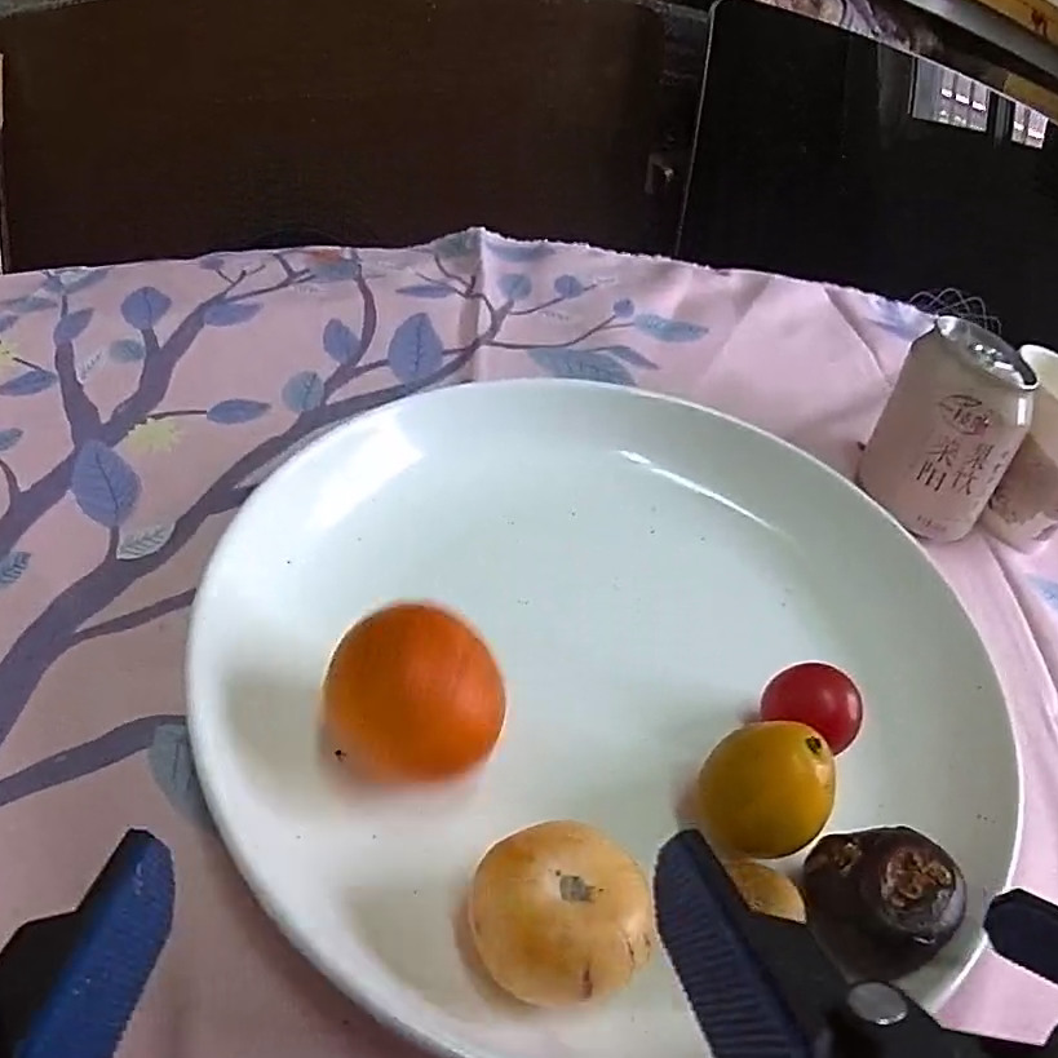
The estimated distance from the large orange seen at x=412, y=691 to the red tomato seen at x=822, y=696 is 12 cm.
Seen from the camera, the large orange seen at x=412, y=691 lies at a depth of 18 cm.
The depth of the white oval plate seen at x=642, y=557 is 28 cm.
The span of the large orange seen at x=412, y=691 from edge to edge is 4 cm.
